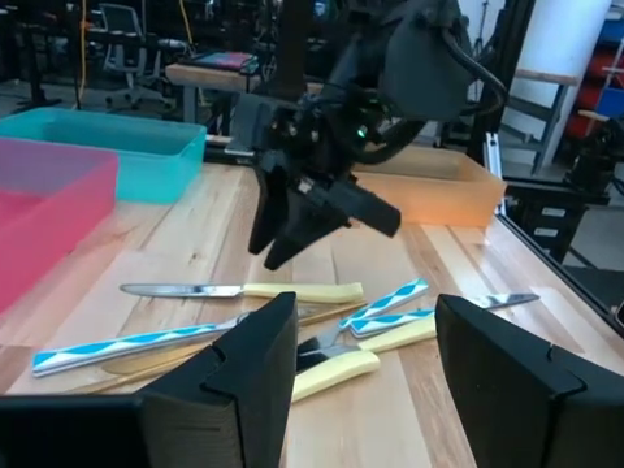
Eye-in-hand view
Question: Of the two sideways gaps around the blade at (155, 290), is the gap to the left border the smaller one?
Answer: Yes

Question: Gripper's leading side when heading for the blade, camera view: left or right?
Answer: Left

